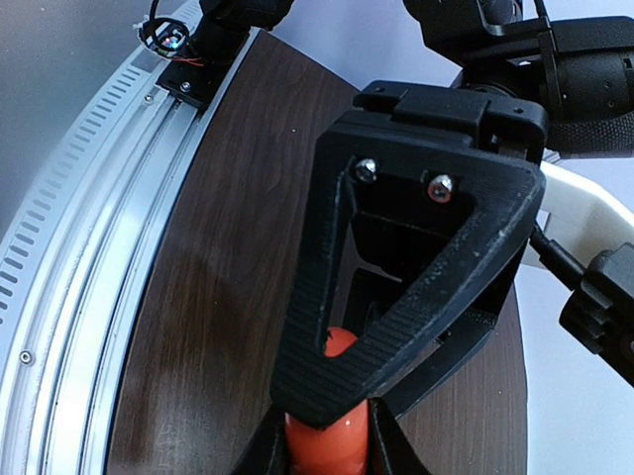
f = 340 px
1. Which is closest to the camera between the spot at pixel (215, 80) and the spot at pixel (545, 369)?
Closer: the spot at pixel (215, 80)
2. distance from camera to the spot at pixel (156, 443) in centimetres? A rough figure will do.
The camera is 20 centimetres from the spot at pixel (156, 443).
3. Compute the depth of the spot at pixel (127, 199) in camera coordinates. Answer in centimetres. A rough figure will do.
The camera is 26 centimetres from the spot at pixel (127, 199).
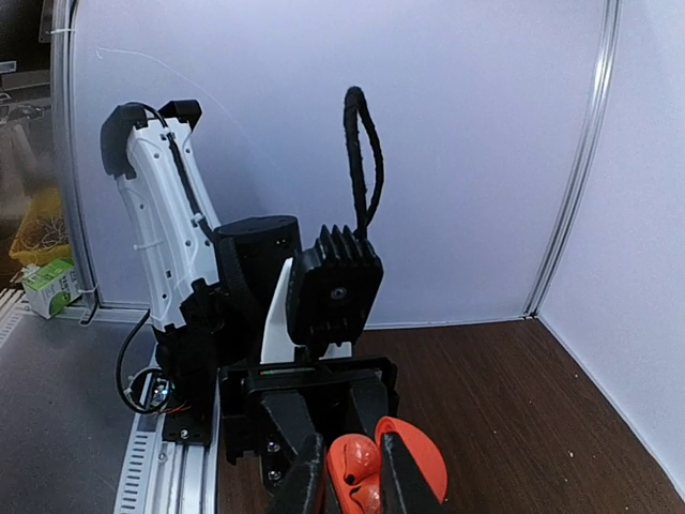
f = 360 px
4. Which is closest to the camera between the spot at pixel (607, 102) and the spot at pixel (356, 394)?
Closer: the spot at pixel (356, 394)
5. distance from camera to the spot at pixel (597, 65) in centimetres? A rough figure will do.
The camera is 58 centimetres from the spot at pixel (597, 65).
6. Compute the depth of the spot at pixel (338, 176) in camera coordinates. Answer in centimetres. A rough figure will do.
The camera is 61 centimetres from the spot at pixel (338, 176).
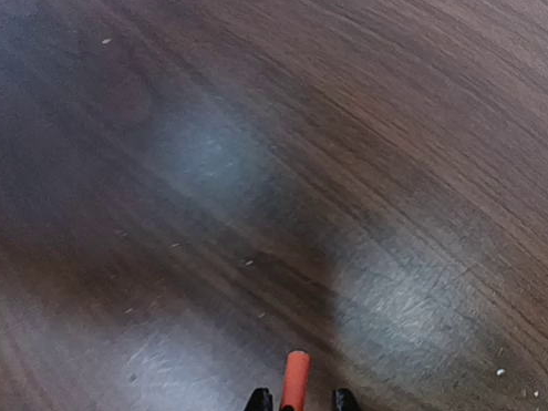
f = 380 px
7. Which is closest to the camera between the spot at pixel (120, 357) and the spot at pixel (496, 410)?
Closer: the spot at pixel (496, 410)
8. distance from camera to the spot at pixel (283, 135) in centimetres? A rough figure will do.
The camera is 17 centimetres from the spot at pixel (283, 135).
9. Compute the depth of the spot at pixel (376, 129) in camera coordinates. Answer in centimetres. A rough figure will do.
The camera is 16 centimetres from the spot at pixel (376, 129).
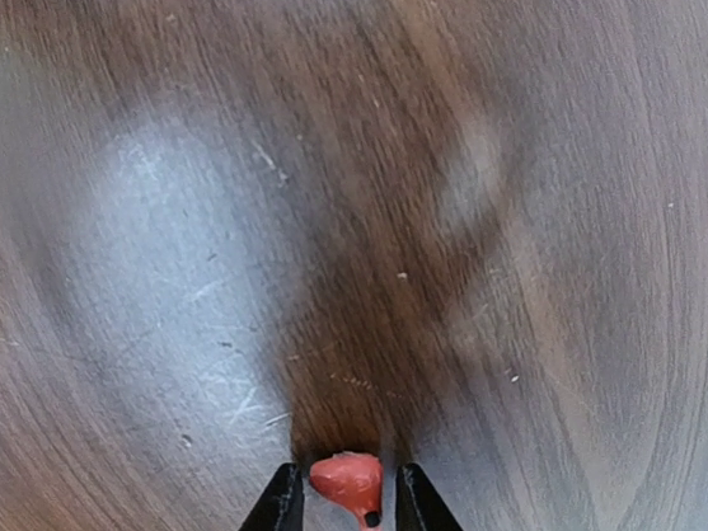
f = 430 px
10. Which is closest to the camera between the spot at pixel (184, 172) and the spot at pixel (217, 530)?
Closer: the spot at pixel (184, 172)
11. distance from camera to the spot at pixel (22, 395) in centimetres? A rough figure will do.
The camera is 9 centimetres from the spot at pixel (22, 395).
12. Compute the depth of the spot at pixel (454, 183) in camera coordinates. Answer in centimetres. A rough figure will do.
The camera is 8 centimetres from the spot at pixel (454, 183).
